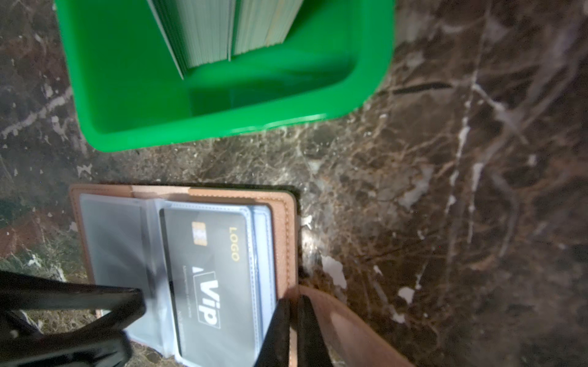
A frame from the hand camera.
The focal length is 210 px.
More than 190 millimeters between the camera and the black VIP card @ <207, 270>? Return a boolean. false
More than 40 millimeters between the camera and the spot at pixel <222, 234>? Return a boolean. true
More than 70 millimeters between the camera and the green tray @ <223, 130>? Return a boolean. false
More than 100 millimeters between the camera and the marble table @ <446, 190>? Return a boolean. false
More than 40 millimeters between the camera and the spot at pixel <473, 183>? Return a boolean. true
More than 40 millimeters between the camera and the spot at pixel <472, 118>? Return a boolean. true
